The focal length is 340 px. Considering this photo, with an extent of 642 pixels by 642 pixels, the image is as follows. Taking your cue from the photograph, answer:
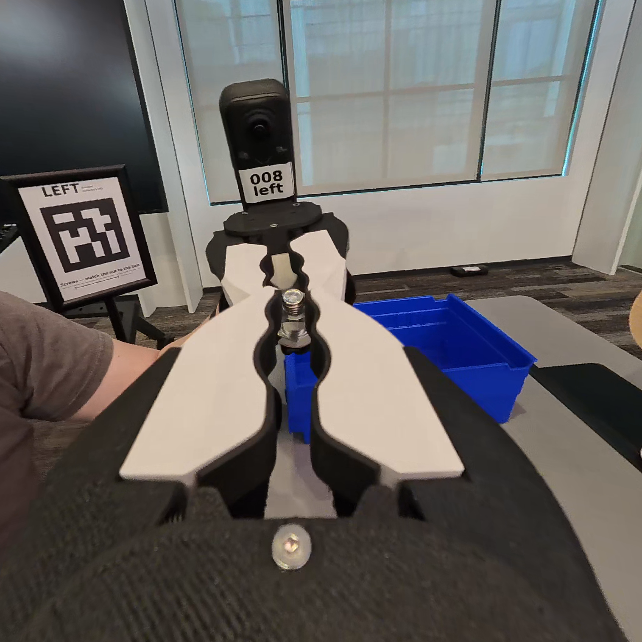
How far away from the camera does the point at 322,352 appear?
0.320 feet

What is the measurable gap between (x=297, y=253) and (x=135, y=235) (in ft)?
2.688

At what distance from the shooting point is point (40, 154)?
116.5cm

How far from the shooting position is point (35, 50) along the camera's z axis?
40.89 inches

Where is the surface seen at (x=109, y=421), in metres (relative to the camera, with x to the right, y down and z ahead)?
(-0.046, 0.022, 0.072)

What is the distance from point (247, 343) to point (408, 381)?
0.044 m

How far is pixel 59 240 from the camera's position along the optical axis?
737 mm

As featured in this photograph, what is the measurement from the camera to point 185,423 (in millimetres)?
72

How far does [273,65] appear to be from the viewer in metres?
2.409

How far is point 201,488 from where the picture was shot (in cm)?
6.2

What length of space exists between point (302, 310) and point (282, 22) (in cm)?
302.4

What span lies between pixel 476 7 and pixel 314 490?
3.343 meters

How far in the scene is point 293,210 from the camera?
0.252m

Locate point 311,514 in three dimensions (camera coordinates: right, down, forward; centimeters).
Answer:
(-1.1, 20.0, 36.3)

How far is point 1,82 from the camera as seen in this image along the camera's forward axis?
106.1 cm

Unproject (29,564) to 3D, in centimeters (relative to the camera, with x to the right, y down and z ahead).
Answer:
(-4.4, 3.7, 5.0)

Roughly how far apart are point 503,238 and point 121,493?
3560mm

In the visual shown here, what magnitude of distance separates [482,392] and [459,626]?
42.2cm
